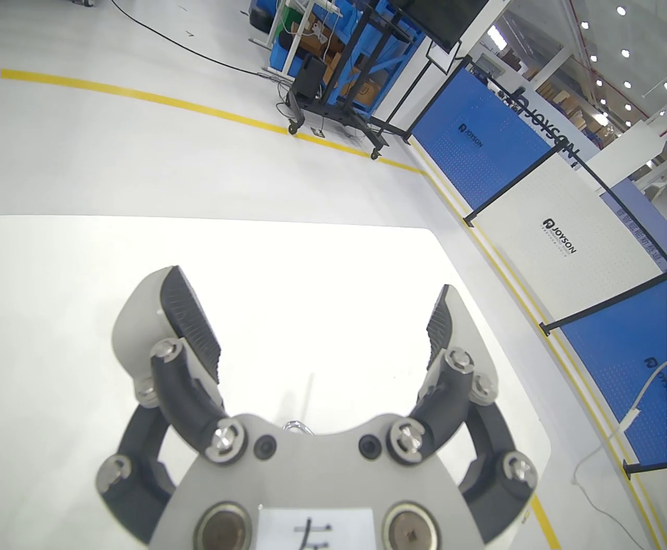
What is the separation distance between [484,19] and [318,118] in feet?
6.555

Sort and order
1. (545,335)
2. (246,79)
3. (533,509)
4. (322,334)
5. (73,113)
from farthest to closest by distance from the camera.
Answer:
1. (545,335)
2. (246,79)
3. (533,509)
4. (73,113)
5. (322,334)

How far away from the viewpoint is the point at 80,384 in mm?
196

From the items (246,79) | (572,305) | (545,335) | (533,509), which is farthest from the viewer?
(545,335)

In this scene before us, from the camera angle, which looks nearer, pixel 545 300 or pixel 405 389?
pixel 405 389

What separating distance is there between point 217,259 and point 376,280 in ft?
0.908

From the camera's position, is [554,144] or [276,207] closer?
[276,207]

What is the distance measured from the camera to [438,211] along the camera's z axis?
2701mm

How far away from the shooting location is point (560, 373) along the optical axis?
2287 mm

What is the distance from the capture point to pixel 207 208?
47.61 inches

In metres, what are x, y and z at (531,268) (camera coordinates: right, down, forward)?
(2.215, -0.075, 2.577)

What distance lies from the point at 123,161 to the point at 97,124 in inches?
11.00

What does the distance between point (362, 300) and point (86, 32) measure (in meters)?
2.548

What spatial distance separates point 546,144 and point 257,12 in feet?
12.315

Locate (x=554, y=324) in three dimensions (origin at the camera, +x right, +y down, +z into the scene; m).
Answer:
(2.361, 0.505, 2.435)

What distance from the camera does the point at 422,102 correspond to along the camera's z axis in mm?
3072

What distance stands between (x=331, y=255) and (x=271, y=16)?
4.318 m

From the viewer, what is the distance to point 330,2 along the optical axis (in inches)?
79.98

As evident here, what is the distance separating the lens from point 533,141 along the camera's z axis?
2388 mm

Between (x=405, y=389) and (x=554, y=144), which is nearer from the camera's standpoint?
(x=405, y=389)

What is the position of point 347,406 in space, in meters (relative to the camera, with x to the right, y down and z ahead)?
(0.030, 0.166, 0.312)

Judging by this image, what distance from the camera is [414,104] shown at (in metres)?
3.053

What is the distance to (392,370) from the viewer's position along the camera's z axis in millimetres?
379
